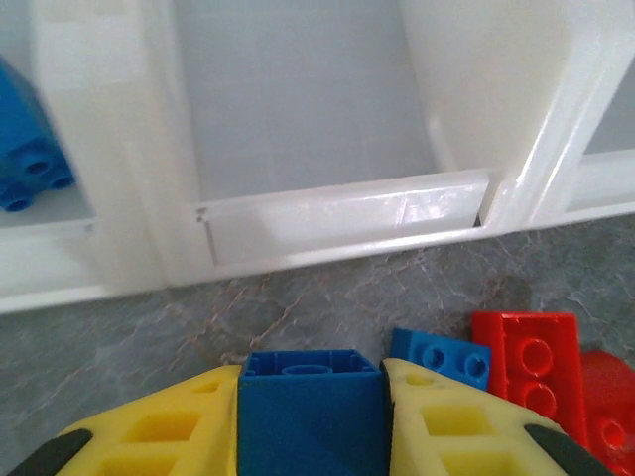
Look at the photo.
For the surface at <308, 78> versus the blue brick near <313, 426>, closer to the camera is the blue brick near <313, 426>.
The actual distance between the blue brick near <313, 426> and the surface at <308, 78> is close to 5.5 inches.
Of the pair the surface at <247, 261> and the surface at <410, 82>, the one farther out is the surface at <410, 82>.
